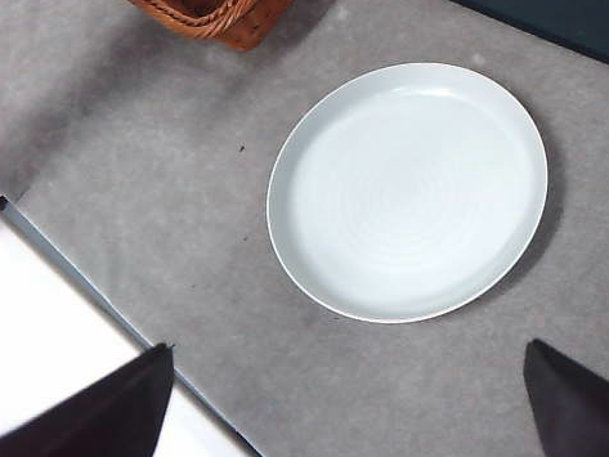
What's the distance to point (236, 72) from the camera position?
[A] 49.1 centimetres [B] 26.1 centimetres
A
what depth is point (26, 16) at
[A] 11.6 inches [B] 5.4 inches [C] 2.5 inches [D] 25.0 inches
D
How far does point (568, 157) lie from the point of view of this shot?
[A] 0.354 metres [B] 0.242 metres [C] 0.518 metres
A
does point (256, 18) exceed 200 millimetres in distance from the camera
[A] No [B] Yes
B
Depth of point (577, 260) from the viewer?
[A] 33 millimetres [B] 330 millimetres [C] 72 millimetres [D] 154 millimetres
B
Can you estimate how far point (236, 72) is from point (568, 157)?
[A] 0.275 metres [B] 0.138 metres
A
